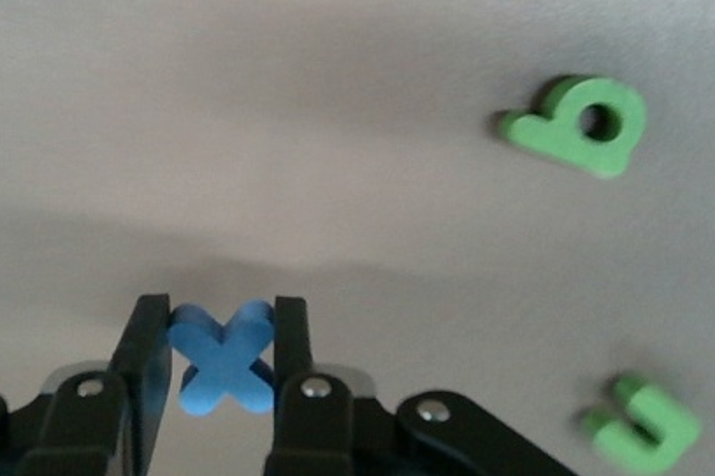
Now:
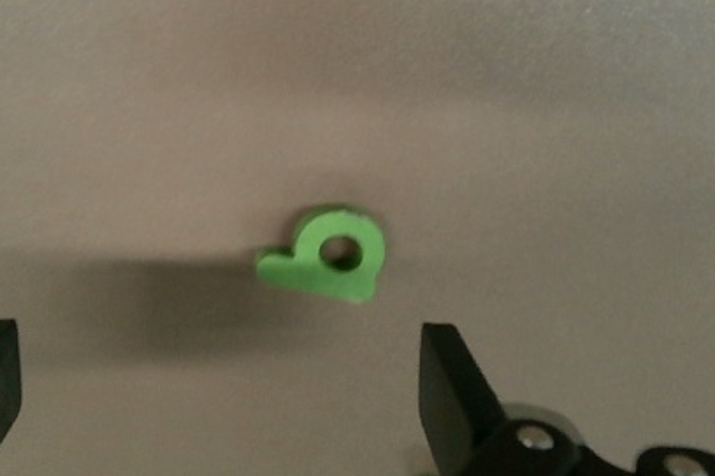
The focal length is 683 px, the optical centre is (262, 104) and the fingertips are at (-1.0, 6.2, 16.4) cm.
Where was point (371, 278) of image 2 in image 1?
[625, 152]
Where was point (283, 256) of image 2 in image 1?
[538, 120]
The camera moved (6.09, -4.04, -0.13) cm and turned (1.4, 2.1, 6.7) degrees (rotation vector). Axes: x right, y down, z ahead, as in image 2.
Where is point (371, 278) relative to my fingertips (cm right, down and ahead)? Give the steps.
Match in image 1: (625, 152)
Lens distortion: small
Without the rotation = (625, 152) rotated by (-1.4, -2.1, -6.7) degrees = (598, 127)
Parallax in x = 598 - 371 = 227 px
Pixels from centre = 598 - 262 = 336 px
Depth = (focal length · move right - pixels from centre · move ahead) / parallax = (683 · 6.09 - 336 · (-0.13)) / 227 = (4159.47 - (-43.68)) / 227 = 4203.15 / 227 = 18.5 cm
Right of the camera = (x - centre x) · depth / focal length = (371 - 262) · 18.5 / 683 = 3.0 cm
Down from the camera = (y - centre y) · depth / focal length = (278 - 104) · 18.5 / 683 = 4.7 cm
From the fingertips = (right, down, depth) - fingertips = (3.0, 4.7, 18.5) - (-1.0, 6.2, 16.4) = (4.0, -1.5, 2.1) cm
Between the fingers? no
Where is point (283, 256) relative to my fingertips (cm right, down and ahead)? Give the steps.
Match in image 1: (538, 120)
Lens distortion: small
Without the rotation = (538, 120) rotated by (-1.4, -2.1, -6.7) degrees = (510, 106)
Parallax in x = 510 - 283 = 227 px
Pixels from centre = 510 - 262 = 248 px
Depth = (focal length · move right - pixels from centre · move ahead) / parallax = (683 · 6.09 - 248 · (-0.13)) / 227 = (4159.47 - (-32.24)) / 227 = 4191.71 / 227 = 18.5 cm
Right of the camera = (x - centre x) · depth / focal length = (283 - 262) · 18.5 / 683 = 0.6 cm
Down from the camera = (y - centre y) · depth / focal length = (256 - 104) · 18.5 / 683 = 4.1 cm
From the fingertips = (right, down, depth) - fingertips = (0.6, 4.1, 18.5) - (-1.0, 6.2, 16.4) = (1.6, -2.1, 2.1) cm
Between the fingers? no
